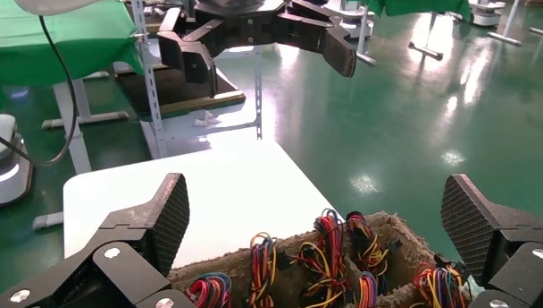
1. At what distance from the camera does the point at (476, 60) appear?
The point at (476, 60) sits about 343.2 cm away.
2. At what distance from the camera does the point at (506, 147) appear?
The point at (506, 147) sits about 222.7 cm away.
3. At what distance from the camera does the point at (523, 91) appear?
The point at (523, 91) sits about 287.3 cm away.
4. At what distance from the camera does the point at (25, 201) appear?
The point at (25, 201) sits about 169.9 cm away.
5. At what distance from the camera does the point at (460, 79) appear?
The point at (460, 79) sits about 305.7 cm away.
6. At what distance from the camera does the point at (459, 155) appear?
The point at (459, 155) sits about 214.8 cm away.
